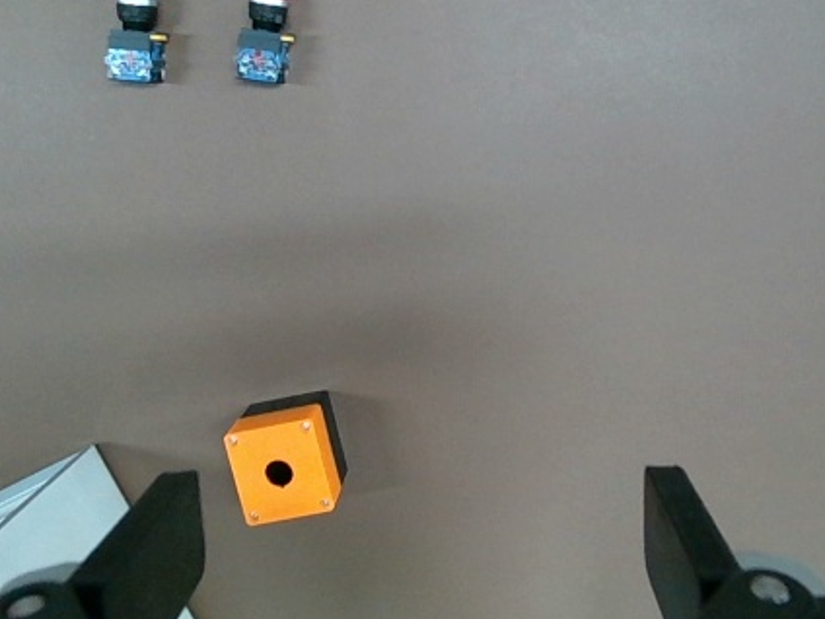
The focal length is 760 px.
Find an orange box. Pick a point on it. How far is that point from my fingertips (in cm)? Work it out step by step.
Where the fingertips would meet: pixel (423, 481), depth ≈ 16.4 cm
Orange box: pixel (285, 452), depth ≈ 58.4 cm
Ahead = object depth − fingertip depth = 58.4 − 16.4 = 42.0 cm
Right of the fingertips ≈ -13.6 cm
Down from the fingertips ≈ 13.1 cm
Distance = √(ahead² + right² + down²) = √(42.0² + (-13.6)² + 13.1²) = 46.0 cm
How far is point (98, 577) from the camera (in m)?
0.114
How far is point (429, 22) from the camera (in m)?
0.602
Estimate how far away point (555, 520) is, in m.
0.655
